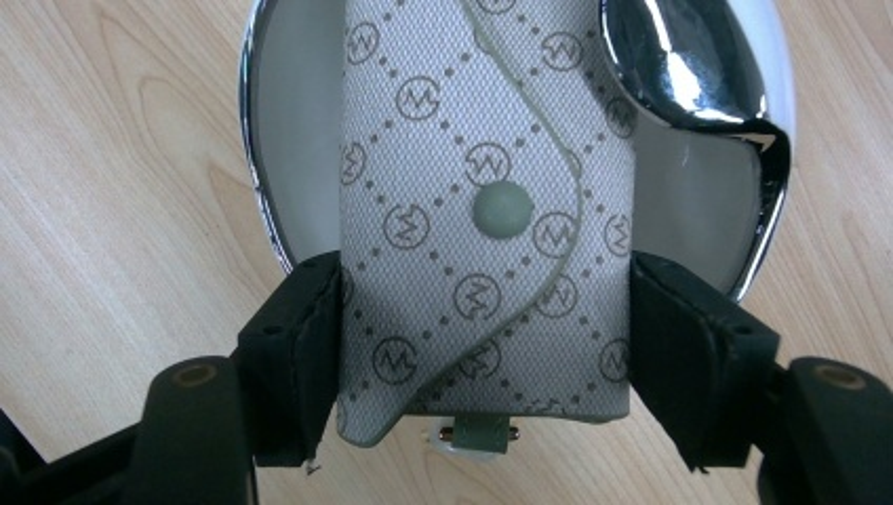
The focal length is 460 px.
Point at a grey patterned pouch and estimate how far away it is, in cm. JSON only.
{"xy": [485, 211], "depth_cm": 8.2}
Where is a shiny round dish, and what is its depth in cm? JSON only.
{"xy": [776, 135], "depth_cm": 8.4}
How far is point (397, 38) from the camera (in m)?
0.083
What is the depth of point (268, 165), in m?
0.123
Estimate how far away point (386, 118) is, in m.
0.084
